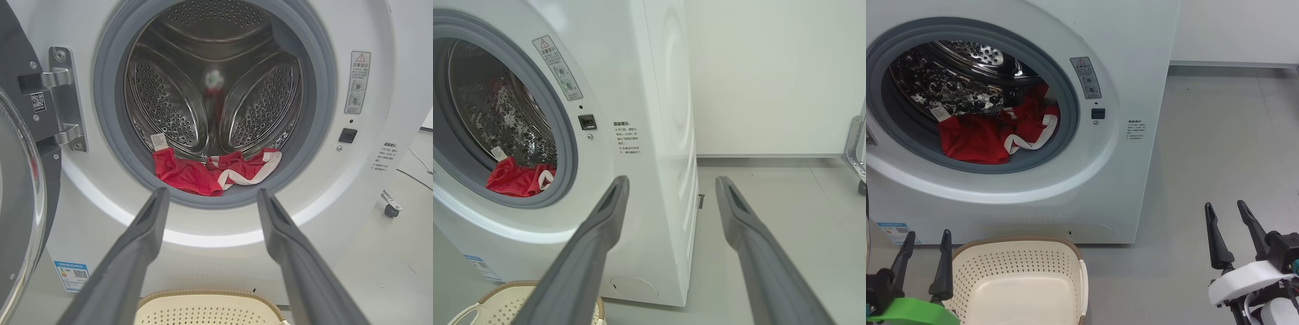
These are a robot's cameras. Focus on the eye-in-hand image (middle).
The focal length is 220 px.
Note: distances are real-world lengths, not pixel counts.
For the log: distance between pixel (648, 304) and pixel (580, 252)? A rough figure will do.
Around 54 centimeters.
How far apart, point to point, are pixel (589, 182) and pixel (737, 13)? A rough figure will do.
Around 65 centimeters.
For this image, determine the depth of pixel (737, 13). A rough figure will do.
Around 66 centimeters.
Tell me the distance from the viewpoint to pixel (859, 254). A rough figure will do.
Around 52 centimeters.
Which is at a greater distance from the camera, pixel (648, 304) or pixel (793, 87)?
Pixel (793, 87).
